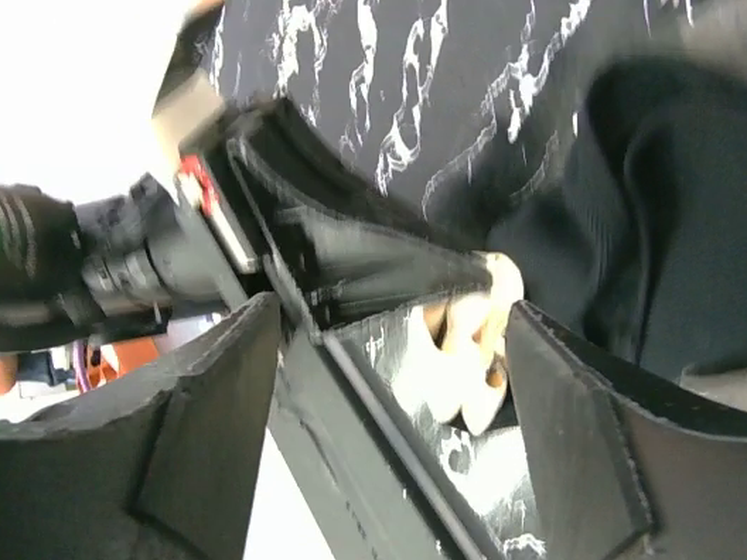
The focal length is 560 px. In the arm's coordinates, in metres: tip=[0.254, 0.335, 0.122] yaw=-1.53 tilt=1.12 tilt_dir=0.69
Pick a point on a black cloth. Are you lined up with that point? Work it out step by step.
Black cloth: pixel (682, 242)
Going straight down, the gripper lands at: (605, 273)
Gap right in the image ≈ 0.029 m
Gap up in the image ≈ 0.013 m
Image right, in the arm's axes = (cos(yaw), sin(yaw)) = (cos(-1.53), sin(-1.53)) = (0.041, -0.999)
Image up, in the arm's axes = (-sin(yaw), cos(yaw)) = (0.999, 0.041)
Move = gap right · image right + gap up · image up = 0.029 · (0.041, -0.999) + 0.013 · (0.999, 0.041) = (0.014, -0.028) m
New position = tip + move = (0.254, 0.335) + (0.014, -0.028) = (0.268, 0.307) m
Length of the move = √(0.014² + (-0.028)²) = 0.031 m
Lined up (within 0.02 m)? 0.031 ≥ 0.02, so no
